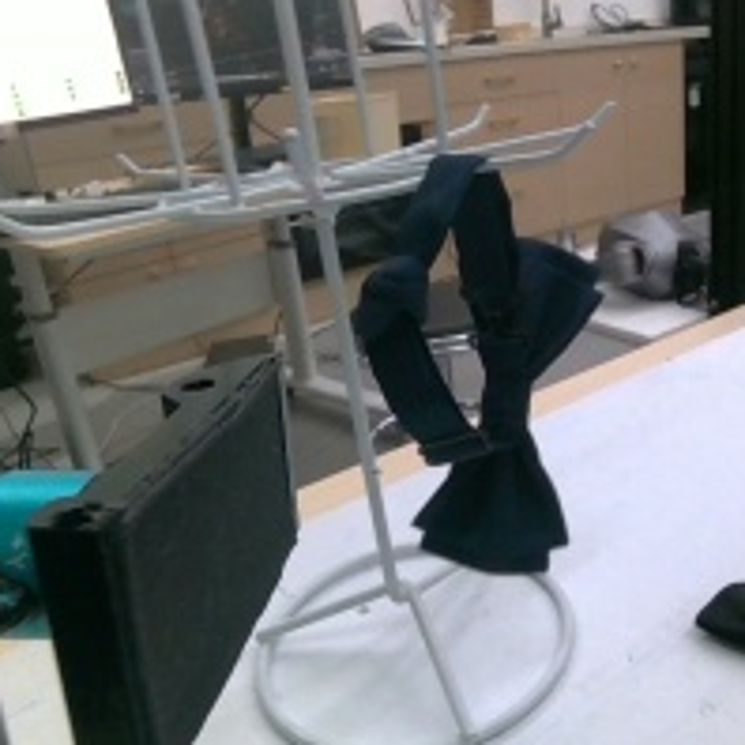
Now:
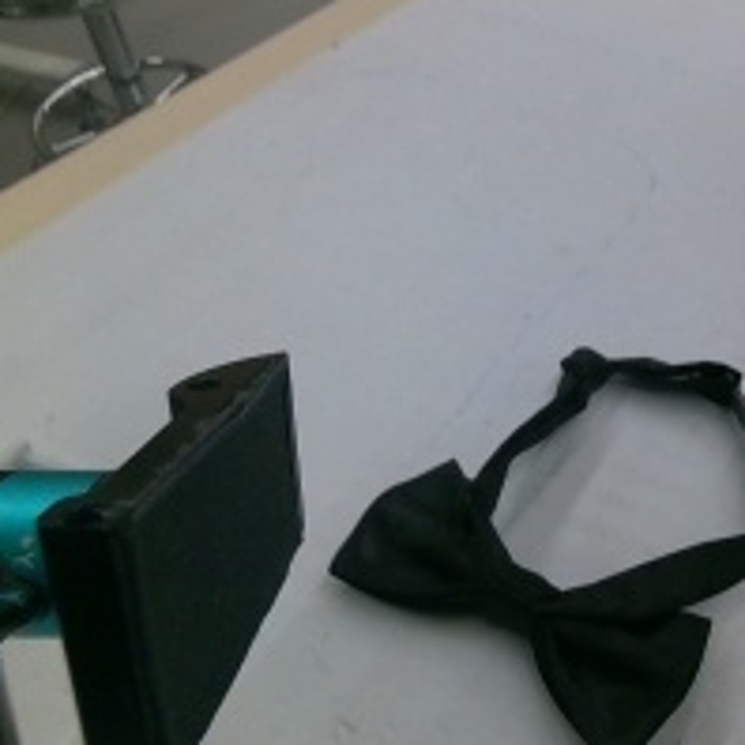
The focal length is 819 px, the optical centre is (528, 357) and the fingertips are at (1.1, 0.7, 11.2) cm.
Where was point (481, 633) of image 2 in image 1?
out of view
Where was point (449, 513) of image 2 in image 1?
out of view
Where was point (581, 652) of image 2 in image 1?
out of view
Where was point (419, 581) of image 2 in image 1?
out of view
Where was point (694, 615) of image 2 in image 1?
out of view
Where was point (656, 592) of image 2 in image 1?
out of view
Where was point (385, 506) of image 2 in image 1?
[729, 592]
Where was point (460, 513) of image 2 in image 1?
out of view
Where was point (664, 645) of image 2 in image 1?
out of view
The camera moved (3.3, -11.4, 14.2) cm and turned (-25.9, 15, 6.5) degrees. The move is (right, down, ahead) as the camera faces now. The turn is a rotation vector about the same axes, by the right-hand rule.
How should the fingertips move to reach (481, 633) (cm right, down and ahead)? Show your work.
In image 1: out of view, so can't triangulate
Depth ≈ 21.7 cm
Right of the camera = (x − centre x) × depth / focal length = (481 − 528) × 21.7 / 819 = -1.2 cm
Down from the camera = (y − centre y) × depth / focal length = (633 − 357) × 21.7 / 819 = 7.3 cm
Offset = (right, down, depth) − fingertips = (-1.2, 7.3, 21.7) − (1.1, 0.7, 11.2) = (-2.3, 6.6, 10.5) cm
Would closing now pinch that exact spot? no
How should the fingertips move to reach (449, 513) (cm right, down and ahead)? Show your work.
In image 1: out of view, so can't triangulate
Depth ≈ 22.8 cm
Right of the camera = (x − centre x) × depth / focal length = (449 − 528) × 22.8 / 819 = -2.2 cm
Down from the camera = (y − centre y) × depth / focal length = (513 − 357) × 22.8 / 819 = 4.3 cm
Offset = (right, down, depth) − fingertips = (-2.2, 4.3, 22.8) − (1.1, 0.7, 11.2) = (-3.3, 3.6, 11.6) cm
Would closing now pinch that exact spot? no
